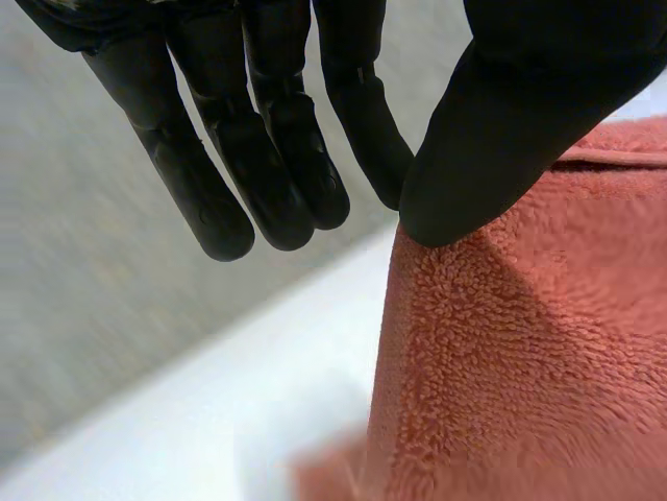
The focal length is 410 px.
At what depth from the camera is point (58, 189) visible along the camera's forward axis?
1.597 ft

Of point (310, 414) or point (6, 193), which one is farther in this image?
point (6, 193)

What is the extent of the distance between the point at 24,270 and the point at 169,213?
0.177 meters

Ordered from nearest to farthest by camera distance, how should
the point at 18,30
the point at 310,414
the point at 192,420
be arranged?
1. the point at 310,414
2. the point at 192,420
3. the point at 18,30

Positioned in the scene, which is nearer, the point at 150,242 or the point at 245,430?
the point at 245,430

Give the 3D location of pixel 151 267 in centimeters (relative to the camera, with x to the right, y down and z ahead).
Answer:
(-23.9, 1.8, 53.4)

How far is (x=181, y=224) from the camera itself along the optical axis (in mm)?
542

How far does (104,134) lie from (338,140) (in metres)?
0.311

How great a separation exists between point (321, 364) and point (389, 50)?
1.657 ft

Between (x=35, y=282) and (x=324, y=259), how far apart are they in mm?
371

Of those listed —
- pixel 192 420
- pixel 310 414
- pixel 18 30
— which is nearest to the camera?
pixel 310 414

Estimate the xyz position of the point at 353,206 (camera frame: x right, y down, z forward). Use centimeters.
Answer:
(3.0, -7.4, 63.3)

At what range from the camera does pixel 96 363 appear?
520 mm

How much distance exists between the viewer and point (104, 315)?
1.700 feet

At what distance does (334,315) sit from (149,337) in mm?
271

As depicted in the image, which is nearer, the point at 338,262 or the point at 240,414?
the point at 240,414

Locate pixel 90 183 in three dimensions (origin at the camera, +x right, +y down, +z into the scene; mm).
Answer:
(-300, -87, 499)

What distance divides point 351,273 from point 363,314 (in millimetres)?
128

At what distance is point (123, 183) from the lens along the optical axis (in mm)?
512

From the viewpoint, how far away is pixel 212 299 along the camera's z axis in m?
0.567

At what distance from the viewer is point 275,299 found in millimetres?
584

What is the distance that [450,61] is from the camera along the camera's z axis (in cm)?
67.4

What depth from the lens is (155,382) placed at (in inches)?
19.86
